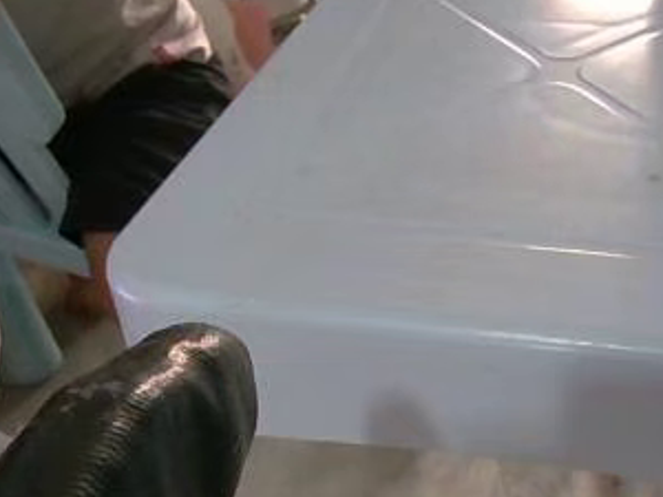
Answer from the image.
please estimate depth for the point at (230, 482)
Answer: approximately 10.1 cm
Estimate how far from the lens the point at (593, 54) is.
Answer: approximately 28.6 cm
Now determine: the point at (202, 259) or the point at (657, 332), which is farther from the camera?
Answer: the point at (202, 259)
